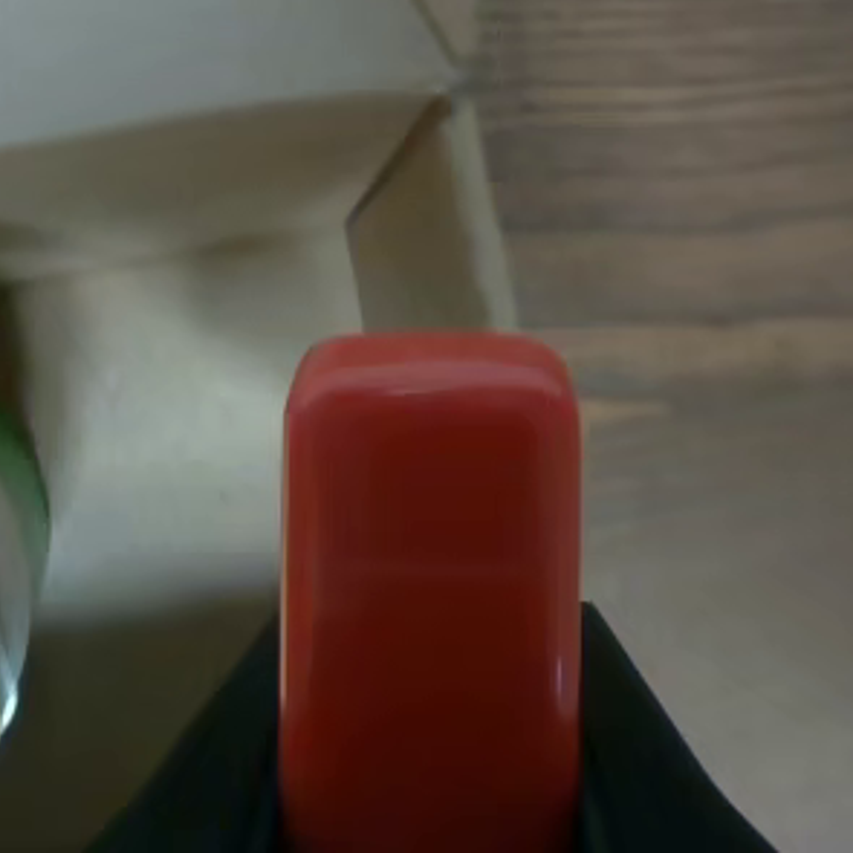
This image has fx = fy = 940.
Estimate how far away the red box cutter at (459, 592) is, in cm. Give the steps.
Real size ~ 2.1 cm
Edge pixels: (284, 592), (576, 592)
Size in pixels = 576 - 284 = 292 px
Depth = focal length * real size / size in pixels = 940 * 2.1 / 292 = 6.8 cm
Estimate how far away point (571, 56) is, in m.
0.253
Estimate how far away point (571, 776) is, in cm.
6.5
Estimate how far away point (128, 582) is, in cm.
21.9
